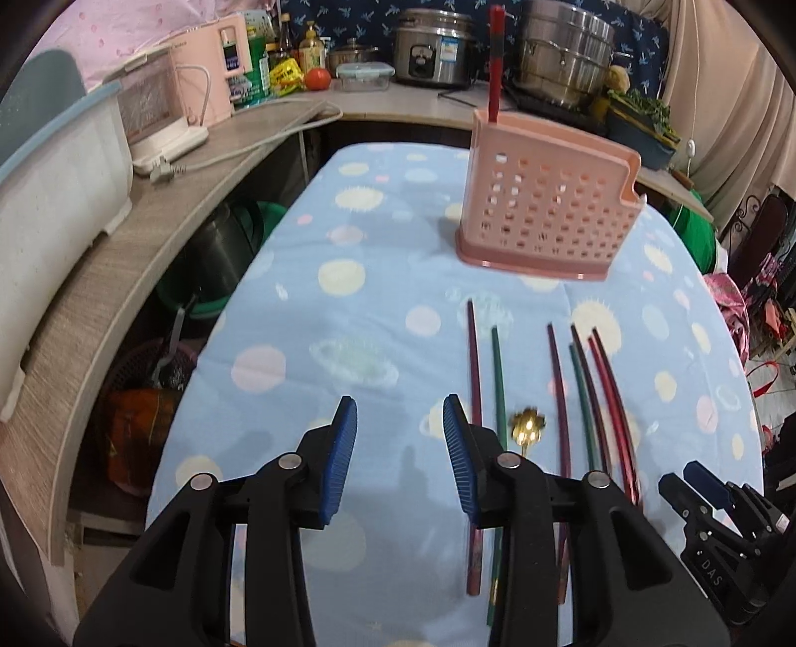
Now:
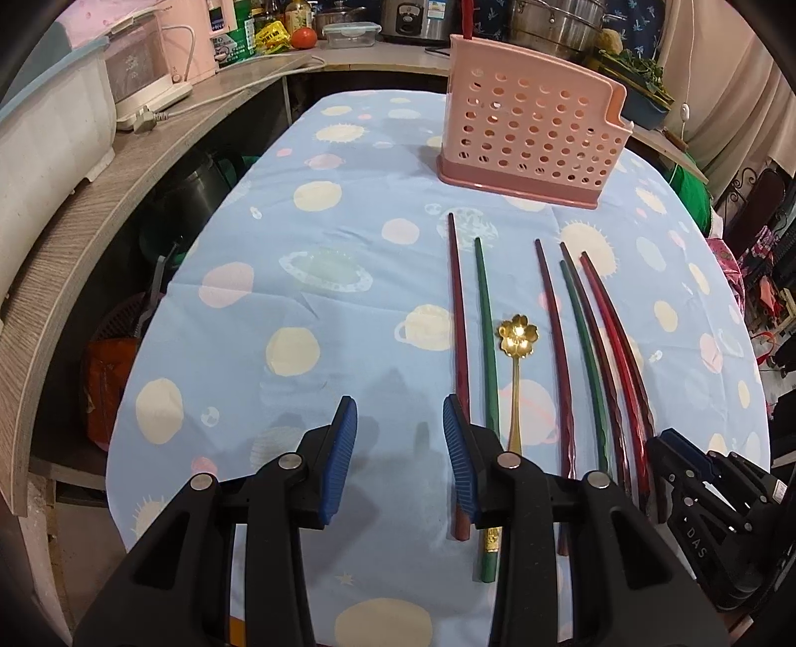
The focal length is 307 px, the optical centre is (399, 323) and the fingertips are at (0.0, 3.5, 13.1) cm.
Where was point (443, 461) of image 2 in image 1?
[458, 529]
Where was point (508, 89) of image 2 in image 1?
[529, 175]
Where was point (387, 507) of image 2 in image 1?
[411, 571]
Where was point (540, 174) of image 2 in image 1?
[555, 254]
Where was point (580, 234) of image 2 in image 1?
[590, 312]
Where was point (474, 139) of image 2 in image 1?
[494, 222]
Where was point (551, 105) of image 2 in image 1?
[569, 189]
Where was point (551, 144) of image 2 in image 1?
[568, 225]
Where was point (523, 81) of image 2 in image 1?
[544, 167]
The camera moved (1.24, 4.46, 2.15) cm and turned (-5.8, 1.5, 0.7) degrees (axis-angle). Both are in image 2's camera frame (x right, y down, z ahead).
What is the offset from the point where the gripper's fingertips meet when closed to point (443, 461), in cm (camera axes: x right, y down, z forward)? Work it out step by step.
Match in image 1: (458, 529)
Lens distortion: too large to triangulate
Estimated depth ≈ 15.4 cm
Right of the camera ≈ 2.4 cm
Down from the camera ≈ 7.5 cm
Offset = (right, down, depth) - fingertips = (2.4, 7.5, 15.4) - (0.0, 3.5, 13.1) = (2.4, 4.0, 2.3) cm
Would closing now pinch that exact spot? no
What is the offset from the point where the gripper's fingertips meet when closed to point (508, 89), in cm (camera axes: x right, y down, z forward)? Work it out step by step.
Match in image 1: (529, 175)
Lens distortion: too large to triangulate
Estimated depth ≈ 18.2 cm
Right of the camera ≈ 8.8 cm
Down from the camera ≈ -18.8 cm
Offset = (right, down, depth) - fingertips = (8.8, -18.8, 18.2) - (0.0, 3.5, 13.1) = (8.8, -22.3, 5.1) cm
Would closing now pinch that exact spot? no
